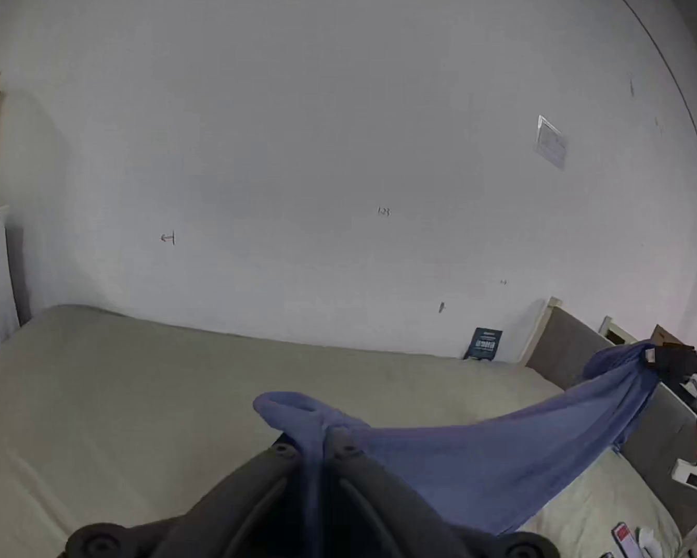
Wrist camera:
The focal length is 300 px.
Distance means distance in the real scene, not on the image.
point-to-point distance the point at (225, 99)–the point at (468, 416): 114.8 centimeters.
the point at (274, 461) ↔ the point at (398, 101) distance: 97.3 centimeters.
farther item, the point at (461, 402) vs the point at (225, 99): The point at (461, 402).
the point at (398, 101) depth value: 81.3 centimeters.
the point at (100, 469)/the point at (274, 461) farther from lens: The point at (100, 469).
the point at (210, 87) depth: 66.8 centimeters.
